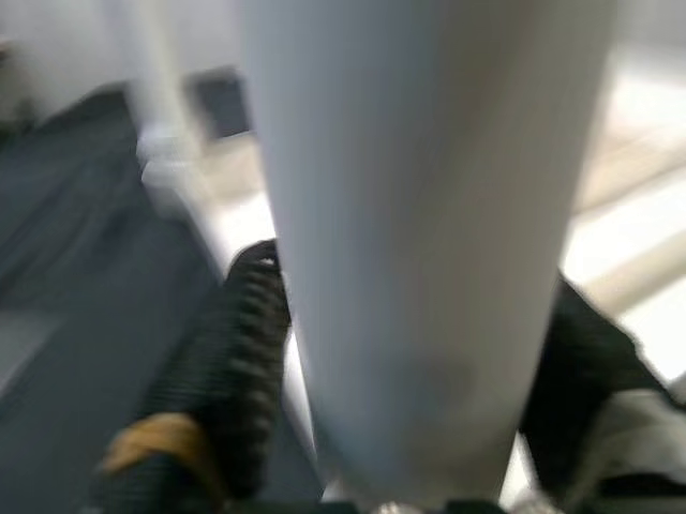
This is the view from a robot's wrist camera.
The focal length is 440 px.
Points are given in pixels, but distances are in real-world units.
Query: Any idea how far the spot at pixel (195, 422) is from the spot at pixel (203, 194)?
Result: roughly 312 millimetres
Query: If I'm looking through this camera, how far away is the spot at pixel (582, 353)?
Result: roughly 60 millimetres
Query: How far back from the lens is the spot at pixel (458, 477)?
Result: roughly 65 millimetres
